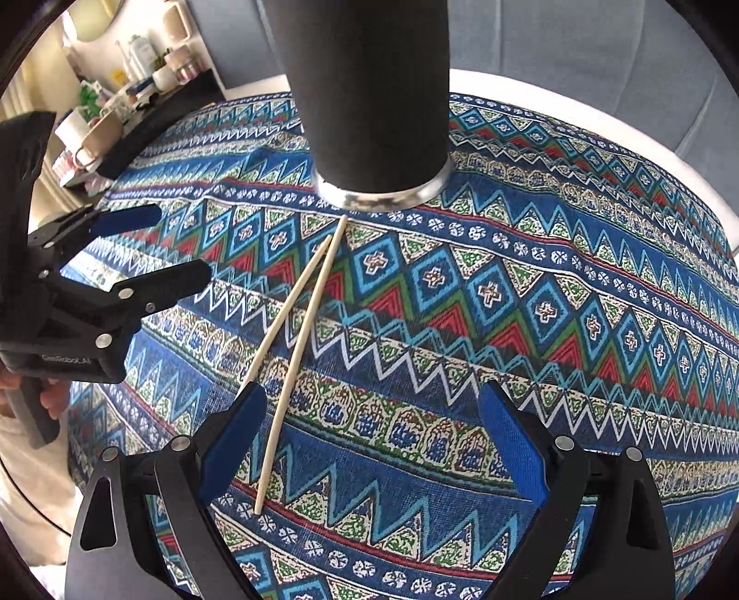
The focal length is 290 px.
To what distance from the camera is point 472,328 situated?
0.148 meters

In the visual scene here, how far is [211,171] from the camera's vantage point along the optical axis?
10.28 inches

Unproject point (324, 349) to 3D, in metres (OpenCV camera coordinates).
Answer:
(-0.024, 0.023, 0.154)

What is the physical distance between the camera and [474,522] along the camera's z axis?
104mm

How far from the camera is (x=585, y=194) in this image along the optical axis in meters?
0.179

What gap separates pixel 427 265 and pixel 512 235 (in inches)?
2.60

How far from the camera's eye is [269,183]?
0.753ft

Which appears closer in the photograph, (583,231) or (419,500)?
(419,500)

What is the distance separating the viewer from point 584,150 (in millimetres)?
209

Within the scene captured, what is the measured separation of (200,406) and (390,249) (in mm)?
158

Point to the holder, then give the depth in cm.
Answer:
[369, 93], 11.9 cm

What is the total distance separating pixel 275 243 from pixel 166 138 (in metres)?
0.472

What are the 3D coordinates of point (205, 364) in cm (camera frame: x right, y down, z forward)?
(-10.6, 3.7, 16.0)

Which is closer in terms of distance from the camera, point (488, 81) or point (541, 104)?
point (541, 104)

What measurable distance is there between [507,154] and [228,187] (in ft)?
0.869

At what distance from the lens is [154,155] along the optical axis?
1.136 ft

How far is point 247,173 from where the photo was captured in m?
0.240
